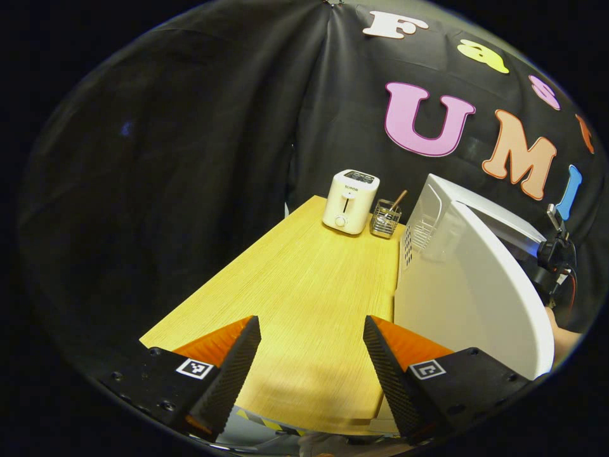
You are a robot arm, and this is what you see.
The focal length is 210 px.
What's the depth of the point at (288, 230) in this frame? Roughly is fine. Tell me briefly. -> Looks like 21 in.
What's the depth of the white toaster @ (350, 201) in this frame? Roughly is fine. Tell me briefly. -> Looks like 20 in.
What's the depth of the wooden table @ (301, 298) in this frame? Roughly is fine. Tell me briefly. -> Looks like 13 in.
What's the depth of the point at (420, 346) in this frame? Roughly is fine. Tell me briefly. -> Looks like 3 in.
